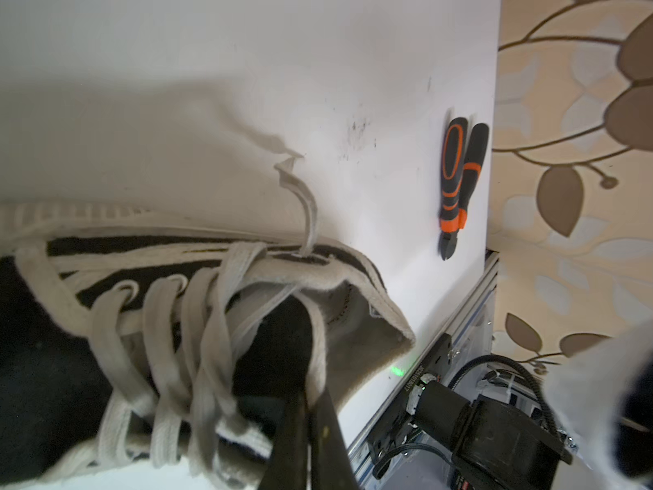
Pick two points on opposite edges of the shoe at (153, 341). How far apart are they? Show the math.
True size ≈ 9.6 cm
Edge pixels: (132, 208), (173, 463)
Size in the image = √((173 − 132)² + (463 − 208)²) = 258 px
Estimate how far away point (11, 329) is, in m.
0.08
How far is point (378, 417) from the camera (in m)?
0.34
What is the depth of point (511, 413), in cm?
30.2
